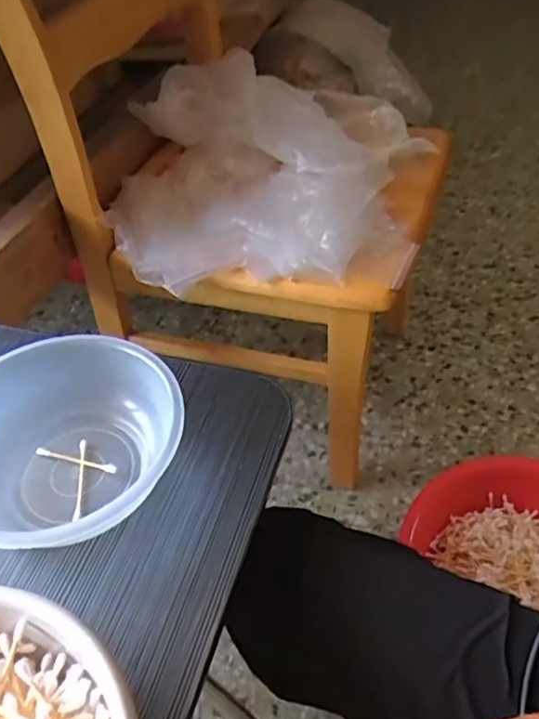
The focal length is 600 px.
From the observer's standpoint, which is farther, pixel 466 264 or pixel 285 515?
pixel 466 264

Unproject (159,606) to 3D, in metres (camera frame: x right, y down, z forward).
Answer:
(-0.068, 0.153, 0.366)

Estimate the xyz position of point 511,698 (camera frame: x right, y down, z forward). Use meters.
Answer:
(0.146, 0.204, 0.355)

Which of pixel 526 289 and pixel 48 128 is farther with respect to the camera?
pixel 526 289

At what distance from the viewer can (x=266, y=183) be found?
79.4cm

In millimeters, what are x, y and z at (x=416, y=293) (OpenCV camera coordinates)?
(319, -143, 1302)

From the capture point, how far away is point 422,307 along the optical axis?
1265 millimetres

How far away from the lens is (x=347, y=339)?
734mm

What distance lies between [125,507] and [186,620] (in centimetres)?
8.1

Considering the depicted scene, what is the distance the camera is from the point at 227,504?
16.17 inches

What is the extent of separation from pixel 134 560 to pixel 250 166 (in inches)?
22.71

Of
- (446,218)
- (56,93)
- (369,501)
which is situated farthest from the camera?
(446,218)

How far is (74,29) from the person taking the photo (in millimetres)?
944

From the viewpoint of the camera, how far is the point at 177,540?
1.298 feet

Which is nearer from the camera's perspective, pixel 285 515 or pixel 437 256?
pixel 285 515

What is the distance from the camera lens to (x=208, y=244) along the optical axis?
0.725 m

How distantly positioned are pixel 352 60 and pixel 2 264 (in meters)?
0.994

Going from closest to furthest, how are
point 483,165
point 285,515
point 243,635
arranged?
point 243,635
point 285,515
point 483,165

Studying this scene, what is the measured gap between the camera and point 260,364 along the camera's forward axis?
84.3 cm

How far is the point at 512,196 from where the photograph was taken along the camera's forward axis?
1.541m

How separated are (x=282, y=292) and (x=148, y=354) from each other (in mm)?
292

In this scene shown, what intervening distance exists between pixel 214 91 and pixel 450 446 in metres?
0.673

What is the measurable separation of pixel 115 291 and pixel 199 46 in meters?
0.416
